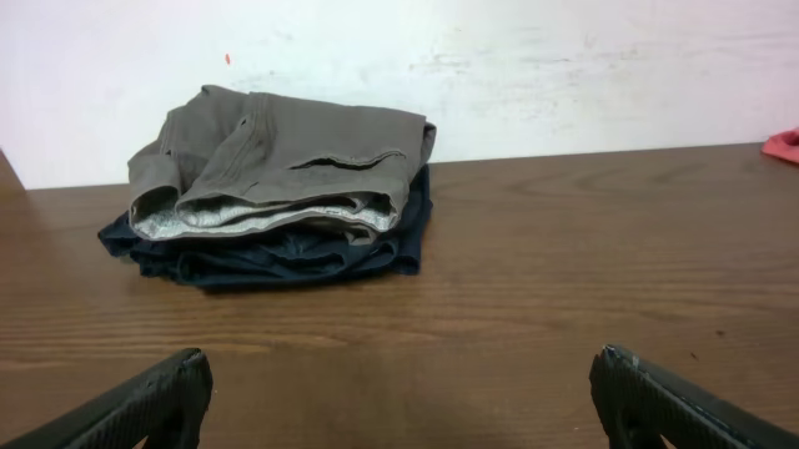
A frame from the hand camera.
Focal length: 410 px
- Determine the axial distance between the fingertips and the grey garment at x=262, y=161.
- 33.5 centimetres
- Where does the grey garment at x=262, y=161 sit, left or right, with respect to the gripper?
- left
- What is the Euclidean distance from the gripper fingertips to the black garment at x=295, y=255?
- 27.1 centimetres
